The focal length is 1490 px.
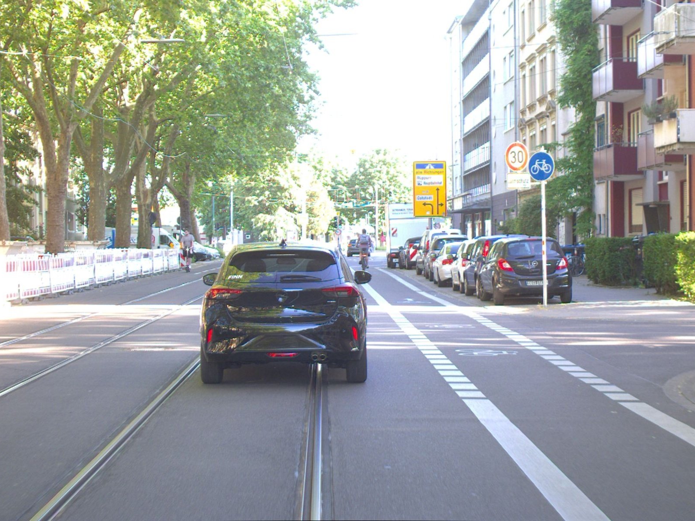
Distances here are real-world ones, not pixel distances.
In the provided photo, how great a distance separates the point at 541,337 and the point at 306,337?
25.8 feet

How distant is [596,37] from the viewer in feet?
186

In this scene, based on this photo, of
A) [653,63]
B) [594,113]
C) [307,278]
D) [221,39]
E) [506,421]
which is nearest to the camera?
[506,421]

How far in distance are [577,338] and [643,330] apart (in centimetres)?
194

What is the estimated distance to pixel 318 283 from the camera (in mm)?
14404

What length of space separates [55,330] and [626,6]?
3097cm

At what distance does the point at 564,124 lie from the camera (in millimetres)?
68068

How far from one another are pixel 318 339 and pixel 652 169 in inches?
1471

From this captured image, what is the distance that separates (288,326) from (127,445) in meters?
3.71

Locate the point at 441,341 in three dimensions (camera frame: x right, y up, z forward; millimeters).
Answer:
(1317, -1122, 20770)

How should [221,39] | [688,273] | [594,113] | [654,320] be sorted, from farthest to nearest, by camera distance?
[221,39], [594,113], [688,273], [654,320]

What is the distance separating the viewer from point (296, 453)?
410 inches

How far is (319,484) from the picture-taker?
933 centimetres

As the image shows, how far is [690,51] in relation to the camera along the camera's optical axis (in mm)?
40678

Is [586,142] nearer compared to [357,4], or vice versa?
[586,142]

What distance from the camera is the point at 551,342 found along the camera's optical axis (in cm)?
2056

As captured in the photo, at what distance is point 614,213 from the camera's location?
55712 millimetres

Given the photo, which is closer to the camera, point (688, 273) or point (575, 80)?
point (688, 273)

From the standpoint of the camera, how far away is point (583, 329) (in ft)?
76.8

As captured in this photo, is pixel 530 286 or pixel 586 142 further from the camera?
pixel 586 142

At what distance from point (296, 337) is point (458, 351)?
17.6ft

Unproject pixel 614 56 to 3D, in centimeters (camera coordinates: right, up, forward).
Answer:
(1004, 763, 5596)

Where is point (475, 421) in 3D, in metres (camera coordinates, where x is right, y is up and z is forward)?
(1.06, -1.32, 12.29)
